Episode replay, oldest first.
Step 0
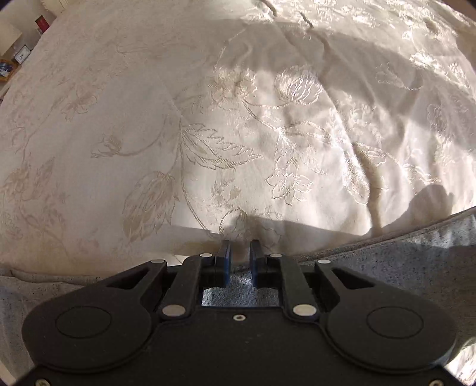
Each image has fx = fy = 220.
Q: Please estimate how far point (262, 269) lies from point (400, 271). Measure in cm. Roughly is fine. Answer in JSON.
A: {"estimate_cm": 14}
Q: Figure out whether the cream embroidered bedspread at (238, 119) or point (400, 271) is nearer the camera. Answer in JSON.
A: {"estimate": "point (400, 271)"}
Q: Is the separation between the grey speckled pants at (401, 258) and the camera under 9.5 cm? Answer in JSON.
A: {"estimate": false}
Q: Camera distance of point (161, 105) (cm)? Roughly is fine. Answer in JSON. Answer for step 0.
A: {"estimate_cm": 22}
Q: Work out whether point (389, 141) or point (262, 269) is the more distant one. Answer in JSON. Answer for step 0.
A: {"estimate": "point (389, 141)"}
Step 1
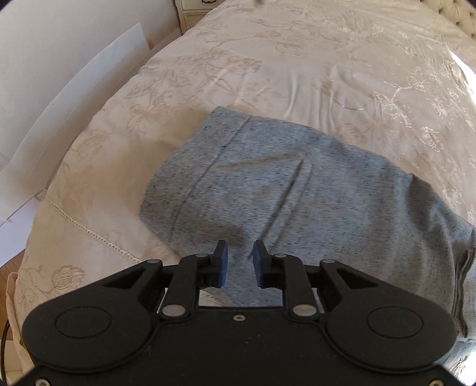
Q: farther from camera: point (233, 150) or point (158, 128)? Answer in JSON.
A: {"estimate": "point (158, 128)"}
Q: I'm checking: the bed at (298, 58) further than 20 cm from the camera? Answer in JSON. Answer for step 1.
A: {"estimate": true}
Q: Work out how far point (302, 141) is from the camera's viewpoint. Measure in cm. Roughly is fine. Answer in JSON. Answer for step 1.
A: {"estimate_cm": 21}
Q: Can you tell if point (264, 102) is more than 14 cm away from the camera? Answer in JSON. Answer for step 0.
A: {"estimate": true}
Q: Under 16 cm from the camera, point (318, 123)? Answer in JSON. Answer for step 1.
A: {"estimate": false}
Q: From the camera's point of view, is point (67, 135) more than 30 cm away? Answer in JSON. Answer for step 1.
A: {"estimate": true}
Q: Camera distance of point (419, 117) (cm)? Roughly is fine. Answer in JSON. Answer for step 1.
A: {"estimate_cm": 29}
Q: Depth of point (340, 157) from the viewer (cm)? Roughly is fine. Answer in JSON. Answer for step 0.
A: {"estimate_cm": 19}
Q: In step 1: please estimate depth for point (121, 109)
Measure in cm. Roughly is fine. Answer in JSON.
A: {"estimate_cm": 30}
